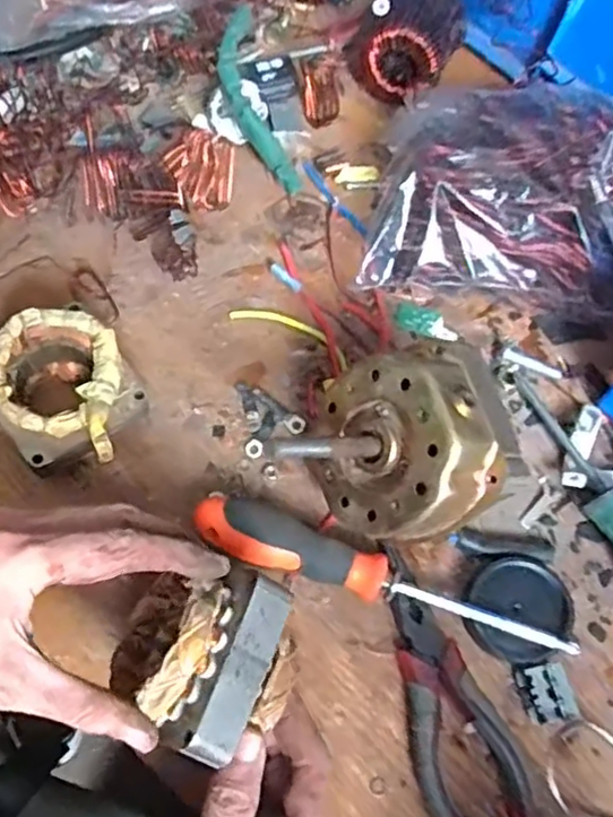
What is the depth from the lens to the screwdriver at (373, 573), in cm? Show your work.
Opposite edges: (206, 498), (574, 655)
True size across the view ≈ 20.9 cm
Apparent size = √((574 - 206)² + (655 - 498)²) = 400 px
Focal length ≈ 700 px
Depth = focal length · true size / apparent size = 700 · 20.9 / 400 = 36.6 cm
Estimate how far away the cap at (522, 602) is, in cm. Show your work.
Opposite edges: (461, 599), (572, 599)
True size across the view ≈ 5.9 cm
Apparent size = 572 - 461 = 111 px
Depth = focal length · true size / apparent size = 700 · 5.9 / 111 = 37.2 cm
